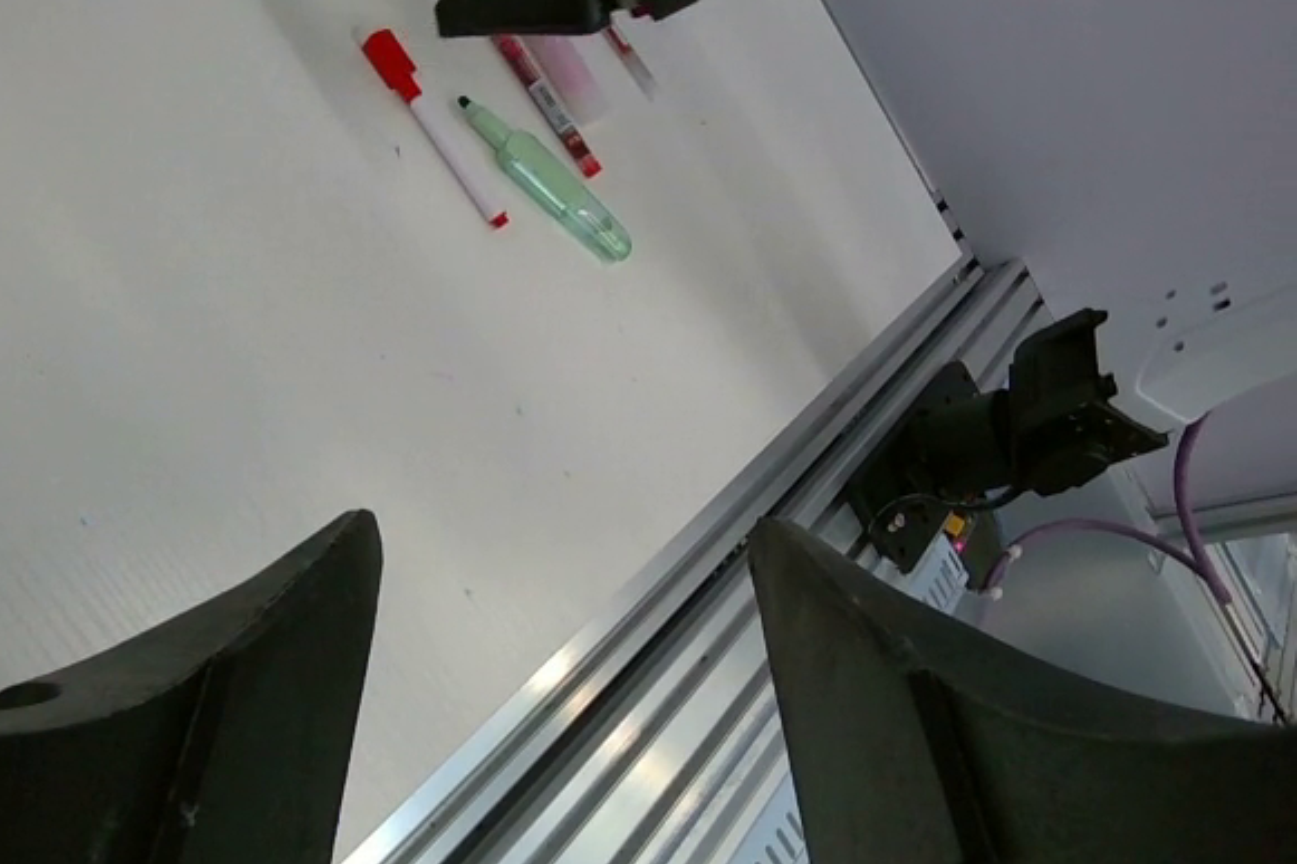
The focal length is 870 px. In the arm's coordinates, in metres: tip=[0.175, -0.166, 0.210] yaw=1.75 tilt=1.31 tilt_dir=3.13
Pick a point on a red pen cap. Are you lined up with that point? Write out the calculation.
Red pen cap: at (382, 48)
Spot straight below the gripper: (230, 652)
Offset right in the image ≈ 0.021 m
Offset up in the image ≈ 0.277 m
Image right, in the arm's axes = (cos(yaw), sin(yaw)) = (cos(1.75), sin(1.75)) = (-0.178, 0.984)
Image up, in the arm's axes = (-sin(yaw), cos(yaw)) = (-0.984, -0.178)
Move = offset right · image right + offset up · image up = 0.021 · (-0.178, 0.984) + 0.277 · (-0.984, -0.178) = (-0.276, -0.029) m
New position = tip + move = (0.175, -0.166) + (-0.276, -0.029) = (-0.101, -0.195) m
Distance to move = √((-0.276)² + (-0.029)²) = 0.278 m
Lined up (within 0.02 m)? 0.278 ≥ 0.02, so no
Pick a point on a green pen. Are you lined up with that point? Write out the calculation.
Green pen: at (525, 159)
Spot straight below the gripper: (230, 652)
Offset right in the image ≈ 0.101 m
Offset up in the image ≈ 0.251 m
Image right, in the arm's axes = (cos(yaw), sin(yaw)) = (cos(1.75), sin(1.75)) = (-0.178, 0.984)
Image up, in the arm's axes = (-sin(yaw), cos(yaw)) = (-0.984, -0.178)
Move = offset right · image right + offset up · image up = 0.101 · (-0.178, 0.984) + 0.251 · (-0.984, -0.178) = (-0.265, 0.055) m
New position = tip + move = (0.175, -0.166) + (-0.265, 0.055) = (-0.090, -0.111) m
Distance to move = √((-0.265)² + 0.055²) = 0.271 m
Lined up (within 0.02 m)? 0.271 ≥ 0.02, so no
